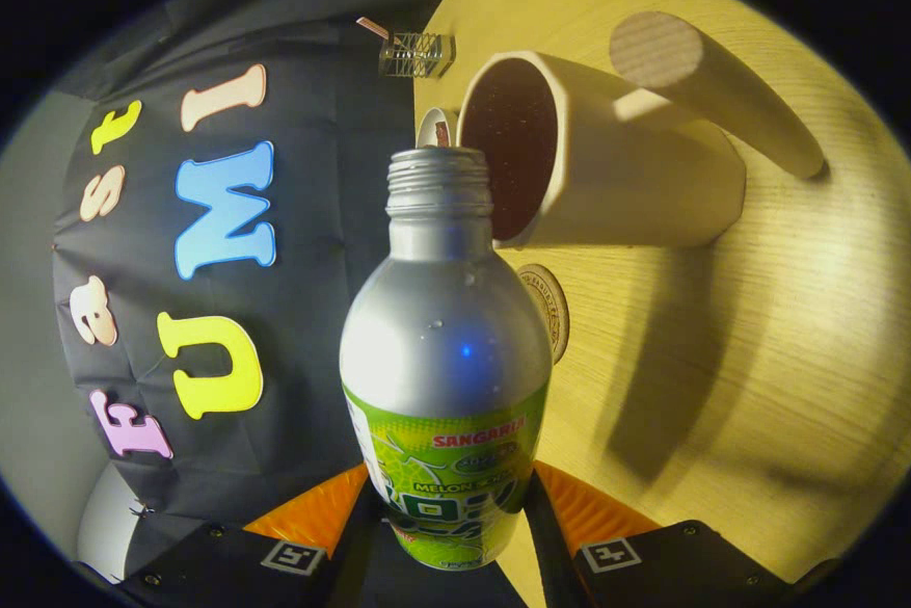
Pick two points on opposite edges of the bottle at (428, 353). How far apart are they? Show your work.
Physical size ≈ 5.7 cm
Edge pixels: (342, 337), (548, 376)
Apparent size = √((548 - 342)² + (376 - 337)²) = 210 px
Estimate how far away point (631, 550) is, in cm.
6.1
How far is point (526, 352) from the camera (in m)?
0.084
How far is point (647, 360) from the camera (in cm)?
20.4
